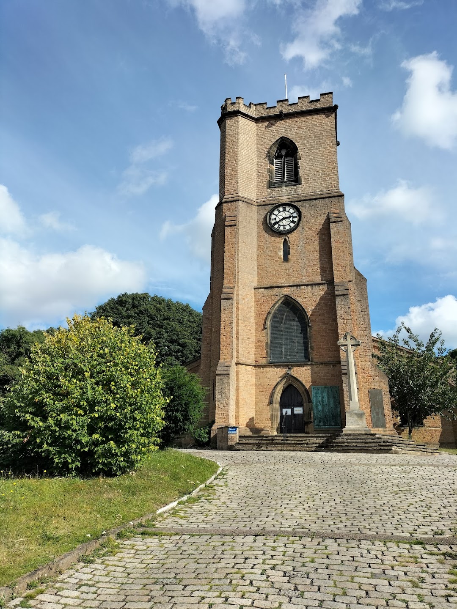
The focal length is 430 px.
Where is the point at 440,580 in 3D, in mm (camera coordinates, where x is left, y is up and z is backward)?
(-1907, -2483, -3828)

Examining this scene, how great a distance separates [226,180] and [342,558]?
22.6 meters

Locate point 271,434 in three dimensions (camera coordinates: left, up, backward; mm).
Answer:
(-2085, -6256, -20438)

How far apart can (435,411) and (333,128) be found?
55.1 feet

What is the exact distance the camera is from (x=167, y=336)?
35.6 metres

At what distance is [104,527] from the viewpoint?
5.51 m

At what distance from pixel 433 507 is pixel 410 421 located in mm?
16730

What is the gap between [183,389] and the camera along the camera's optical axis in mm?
15492

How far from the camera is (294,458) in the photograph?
515 inches

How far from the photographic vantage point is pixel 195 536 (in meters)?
5.47

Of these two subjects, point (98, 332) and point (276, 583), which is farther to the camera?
point (98, 332)

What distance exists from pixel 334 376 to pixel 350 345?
3.34 metres

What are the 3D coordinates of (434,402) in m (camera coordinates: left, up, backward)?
(-10.03, -4.79, -20.72)

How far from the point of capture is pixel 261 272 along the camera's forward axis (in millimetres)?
23562

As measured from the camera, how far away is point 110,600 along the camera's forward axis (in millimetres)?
3609

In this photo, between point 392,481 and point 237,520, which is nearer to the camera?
point 237,520

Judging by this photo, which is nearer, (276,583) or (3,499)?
(276,583)

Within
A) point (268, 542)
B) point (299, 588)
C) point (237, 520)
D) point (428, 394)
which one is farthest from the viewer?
point (428, 394)

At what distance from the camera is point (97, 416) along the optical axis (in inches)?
331

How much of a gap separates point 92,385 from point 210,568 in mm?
5302

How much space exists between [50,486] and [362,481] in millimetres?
6129

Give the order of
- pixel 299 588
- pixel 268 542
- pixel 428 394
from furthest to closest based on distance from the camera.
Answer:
pixel 428 394 > pixel 268 542 > pixel 299 588

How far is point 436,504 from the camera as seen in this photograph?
22.3ft
